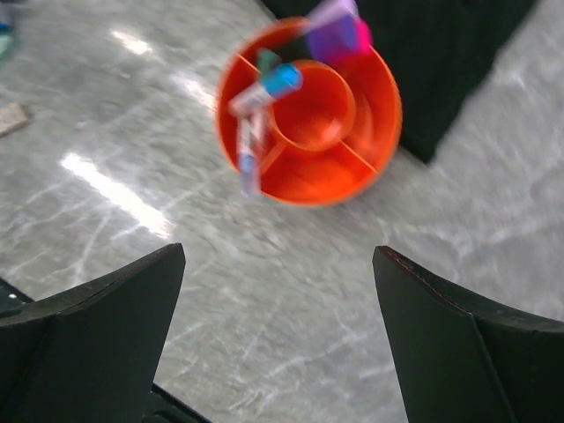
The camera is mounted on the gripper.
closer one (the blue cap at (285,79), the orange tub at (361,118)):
blue cap
